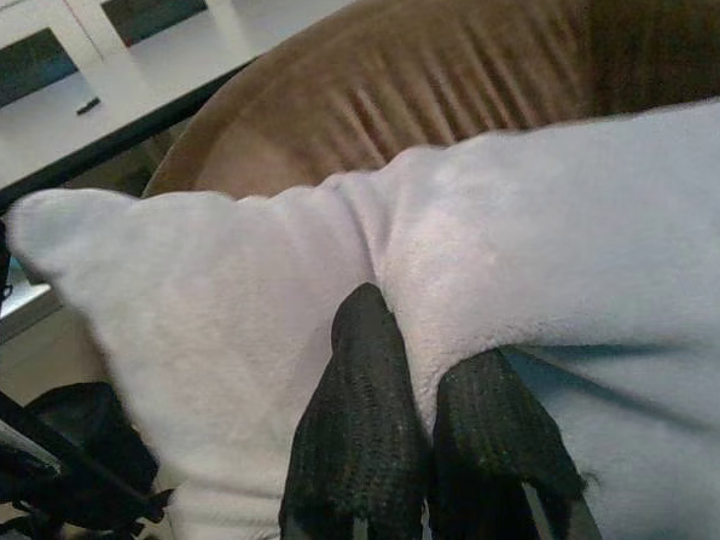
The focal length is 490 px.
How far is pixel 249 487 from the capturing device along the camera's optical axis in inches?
4.07

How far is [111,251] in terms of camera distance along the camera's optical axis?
0.417 ft

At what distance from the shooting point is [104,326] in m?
0.118

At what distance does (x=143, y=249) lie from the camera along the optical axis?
126 millimetres

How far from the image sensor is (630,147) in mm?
124

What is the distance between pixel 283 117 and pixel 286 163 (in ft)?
0.205

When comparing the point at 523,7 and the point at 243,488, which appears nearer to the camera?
the point at 243,488

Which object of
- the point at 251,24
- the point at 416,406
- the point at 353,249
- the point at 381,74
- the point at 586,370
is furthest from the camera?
the point at 251,24

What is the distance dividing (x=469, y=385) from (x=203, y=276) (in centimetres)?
7.6

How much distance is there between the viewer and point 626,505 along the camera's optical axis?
3.61 inches

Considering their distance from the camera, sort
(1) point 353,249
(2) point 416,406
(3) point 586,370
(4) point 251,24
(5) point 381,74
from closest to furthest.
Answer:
(2) point 416,406 < (3) point 586,370 < (1) point 353,249 < (5) point 381,74 < (4) point 251,24

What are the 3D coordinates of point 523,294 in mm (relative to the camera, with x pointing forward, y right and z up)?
(83, 28, -4)

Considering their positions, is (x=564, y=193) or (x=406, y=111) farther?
(x=406, y=111)

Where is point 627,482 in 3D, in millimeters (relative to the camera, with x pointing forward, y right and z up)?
(93, 51, -41)

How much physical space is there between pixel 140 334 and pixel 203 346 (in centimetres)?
1.6

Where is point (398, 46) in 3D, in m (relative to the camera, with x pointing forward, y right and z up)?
(0.664, 0.051, 0.300)

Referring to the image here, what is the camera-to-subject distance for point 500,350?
2.94 inches

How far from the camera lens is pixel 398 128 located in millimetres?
665

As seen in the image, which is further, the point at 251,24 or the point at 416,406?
the point at 251,24

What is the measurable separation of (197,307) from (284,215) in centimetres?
3.3

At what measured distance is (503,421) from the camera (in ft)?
0.211

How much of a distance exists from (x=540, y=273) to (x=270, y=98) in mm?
596

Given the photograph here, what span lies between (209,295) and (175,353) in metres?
0.015
